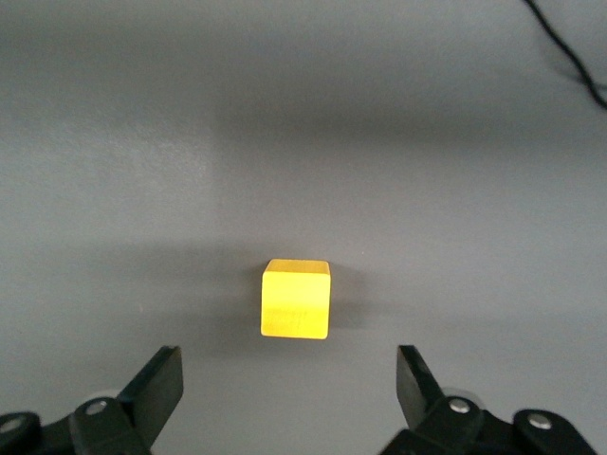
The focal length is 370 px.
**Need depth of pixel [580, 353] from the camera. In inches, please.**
Approximately 12.6 inches

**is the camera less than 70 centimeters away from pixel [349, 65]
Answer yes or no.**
Yes

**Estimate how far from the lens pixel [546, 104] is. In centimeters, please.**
Approximately 29.9 centimeters

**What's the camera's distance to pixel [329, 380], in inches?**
Approximately 12.9 inches

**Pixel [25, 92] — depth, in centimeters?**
Approximately 30.6 centimeters

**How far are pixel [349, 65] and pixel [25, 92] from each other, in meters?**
Approximately 0.273 meters

